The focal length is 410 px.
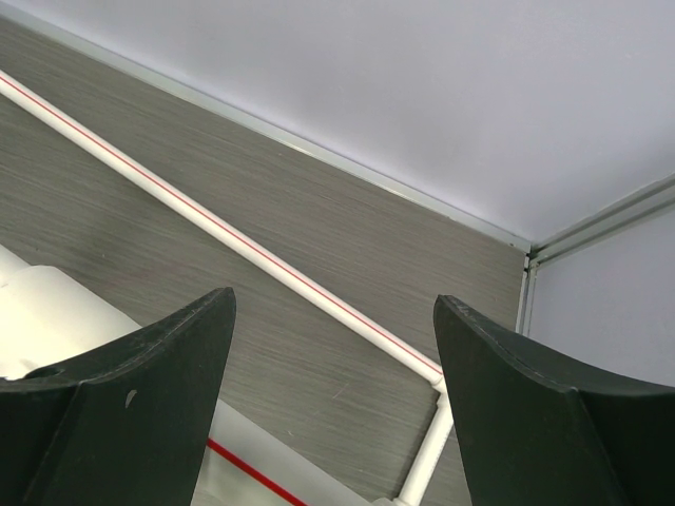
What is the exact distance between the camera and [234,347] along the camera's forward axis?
1.689 ft

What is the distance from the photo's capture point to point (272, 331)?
53.4 cm

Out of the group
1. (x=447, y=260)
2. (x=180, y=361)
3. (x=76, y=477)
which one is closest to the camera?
(x=76, y=477)

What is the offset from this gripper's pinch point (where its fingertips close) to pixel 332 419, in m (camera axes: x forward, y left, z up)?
(0.367, 0.005, -0.191)

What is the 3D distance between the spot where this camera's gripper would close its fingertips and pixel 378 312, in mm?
443

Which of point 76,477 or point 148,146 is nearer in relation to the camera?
point 76,477

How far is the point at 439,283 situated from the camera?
62.9 cm

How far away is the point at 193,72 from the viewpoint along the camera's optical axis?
2.017 ft

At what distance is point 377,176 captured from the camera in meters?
0.667

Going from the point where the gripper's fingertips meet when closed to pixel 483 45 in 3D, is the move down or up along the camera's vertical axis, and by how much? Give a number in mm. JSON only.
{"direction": "up", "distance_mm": 244}

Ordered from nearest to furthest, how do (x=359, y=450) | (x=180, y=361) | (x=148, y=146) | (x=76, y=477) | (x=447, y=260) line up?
(x=76, y=477), (x=180, y=361), (x=359, y=450), (x=148, y=146), (x=447, y=260)

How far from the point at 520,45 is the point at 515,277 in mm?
366

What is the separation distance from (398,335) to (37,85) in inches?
23.94

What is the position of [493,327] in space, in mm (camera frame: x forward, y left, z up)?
(106, -40, -19)

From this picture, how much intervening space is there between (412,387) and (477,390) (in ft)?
1.587

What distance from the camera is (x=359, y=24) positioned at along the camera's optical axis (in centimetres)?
47.0

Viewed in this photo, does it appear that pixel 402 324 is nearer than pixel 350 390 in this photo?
No

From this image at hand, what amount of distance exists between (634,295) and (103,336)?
1.930 feet

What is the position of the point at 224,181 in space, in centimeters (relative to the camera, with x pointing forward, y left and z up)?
(59.0, 16.4, 10.1)

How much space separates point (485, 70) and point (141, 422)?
0.504 m

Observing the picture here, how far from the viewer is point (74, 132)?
53.4cm

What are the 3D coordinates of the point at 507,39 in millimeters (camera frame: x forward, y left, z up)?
(432, -178, 225)

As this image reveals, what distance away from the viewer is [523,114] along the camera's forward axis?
50.8 cm

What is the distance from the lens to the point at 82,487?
6.9cm

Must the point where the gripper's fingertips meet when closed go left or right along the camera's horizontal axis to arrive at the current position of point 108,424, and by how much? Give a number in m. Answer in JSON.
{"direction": "left", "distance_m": 0.038}

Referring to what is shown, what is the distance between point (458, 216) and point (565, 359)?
622 mm
